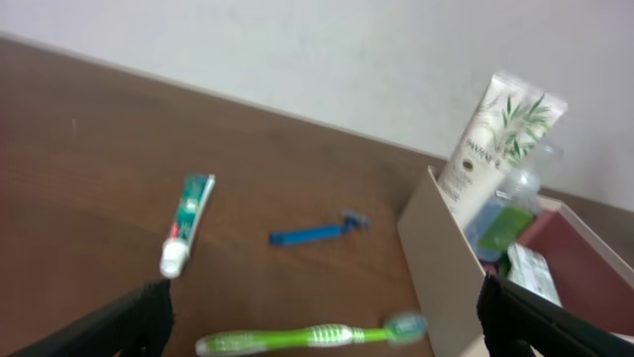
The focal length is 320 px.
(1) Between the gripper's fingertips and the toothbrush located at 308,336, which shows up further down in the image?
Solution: the toothbrush located at 308,336
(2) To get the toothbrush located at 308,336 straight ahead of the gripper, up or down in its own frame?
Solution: down
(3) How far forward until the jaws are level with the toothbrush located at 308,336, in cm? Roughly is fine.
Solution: approximately 10 cm
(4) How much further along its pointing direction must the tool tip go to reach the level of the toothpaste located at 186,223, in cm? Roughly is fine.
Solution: approximately 17 cm
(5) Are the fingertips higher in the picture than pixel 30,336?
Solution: yes
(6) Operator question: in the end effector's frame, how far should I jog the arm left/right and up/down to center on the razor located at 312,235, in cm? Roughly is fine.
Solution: 1 cm left / 14 cm down
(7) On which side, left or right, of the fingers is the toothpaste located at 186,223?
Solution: left
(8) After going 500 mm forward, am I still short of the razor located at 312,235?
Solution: no
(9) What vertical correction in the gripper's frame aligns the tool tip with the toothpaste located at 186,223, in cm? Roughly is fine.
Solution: 9 cm down
